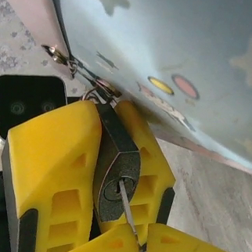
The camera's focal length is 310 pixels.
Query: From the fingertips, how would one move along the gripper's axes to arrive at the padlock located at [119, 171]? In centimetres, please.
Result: About 0.7 centimeters to the left, 1.8 centimeters up and 1.1 centimeters forward.
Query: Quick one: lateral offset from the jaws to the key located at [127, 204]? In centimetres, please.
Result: 0.4 centimeters to the left to line up with the key located at [127, 204].
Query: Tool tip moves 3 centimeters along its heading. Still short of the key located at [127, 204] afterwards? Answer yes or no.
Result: No
